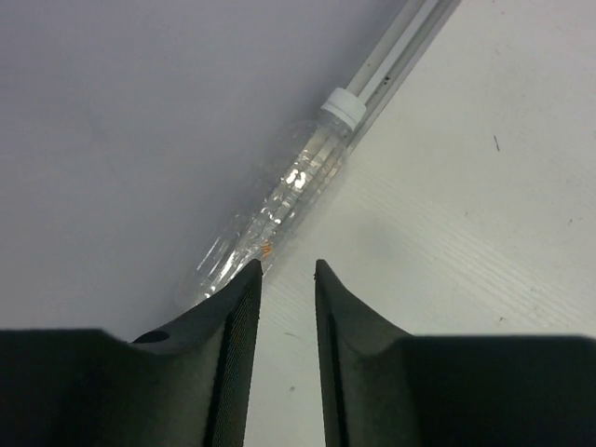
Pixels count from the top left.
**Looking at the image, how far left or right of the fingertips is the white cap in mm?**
right by 42 mm

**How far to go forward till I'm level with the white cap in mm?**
184 mm

